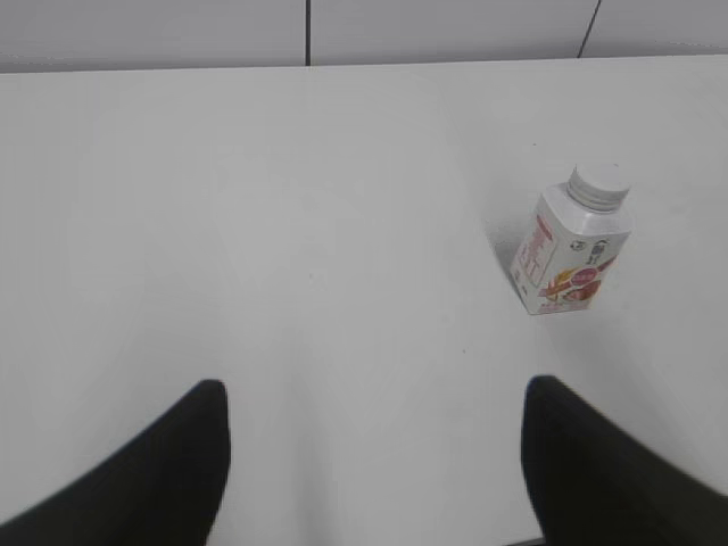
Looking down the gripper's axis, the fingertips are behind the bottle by 27.9 centimeters.
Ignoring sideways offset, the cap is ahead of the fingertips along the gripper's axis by 27.3 centimeters.
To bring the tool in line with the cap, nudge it right.
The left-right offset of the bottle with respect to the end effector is 14.6 centimeters right.
